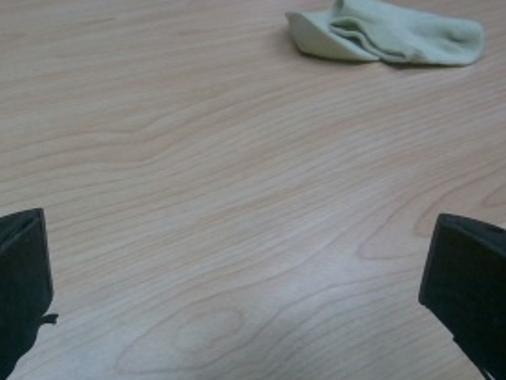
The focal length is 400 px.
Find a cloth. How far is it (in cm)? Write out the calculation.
Location: (368, 30)
Edge pixels: (288, 24), (482, 34)
Span in pixels = √((482 - 288)² + (34 - 24)²) = 194 px
True span ≈ 12.9 cm
Distance = focal length · true span / span in pixels = 400 · 12.9 / 194 = 26.6 cm
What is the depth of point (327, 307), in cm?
13.6
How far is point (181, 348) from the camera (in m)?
0.127
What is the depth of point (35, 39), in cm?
30.1
